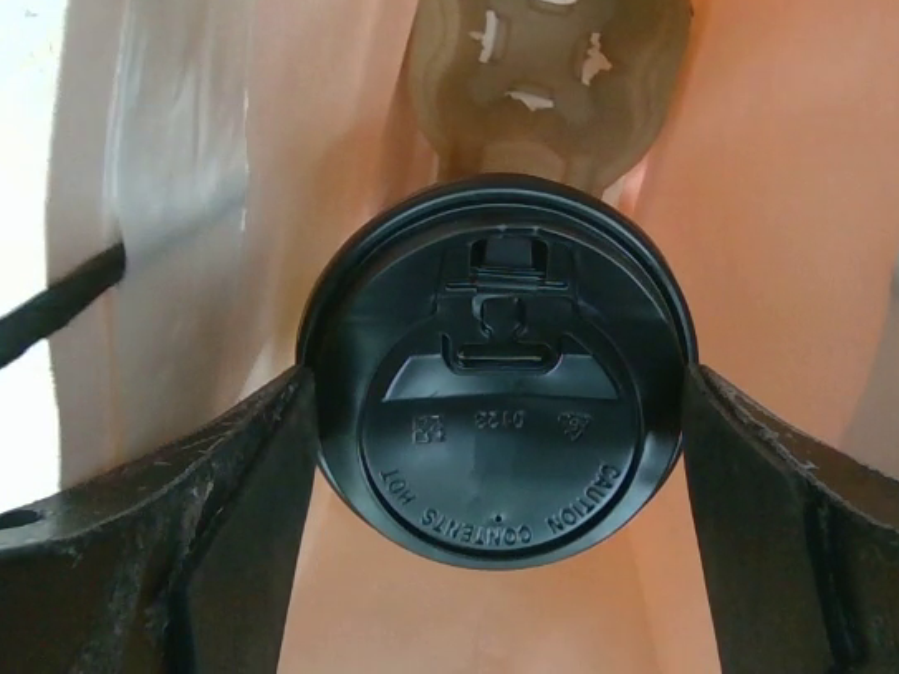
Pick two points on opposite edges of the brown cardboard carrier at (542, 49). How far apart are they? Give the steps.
Real size ~ 8.5 cm
Edge pixels: (415, 23), (679, 78)
Apparent size = sqrt((679 - 415)**2 + (78 - 23)**2) = 270 px
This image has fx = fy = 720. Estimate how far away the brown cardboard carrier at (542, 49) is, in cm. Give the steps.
Depth = focal length * real size / apparent size = 720 * 8.5 / 270 = 22.7 cm
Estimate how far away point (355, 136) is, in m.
0.223
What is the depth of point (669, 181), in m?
0.235
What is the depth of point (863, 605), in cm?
7.0
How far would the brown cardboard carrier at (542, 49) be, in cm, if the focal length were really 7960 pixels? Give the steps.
Depth = focal length * real size / apparent size = 7960 * 8.5 / 270 = 250.6 cm
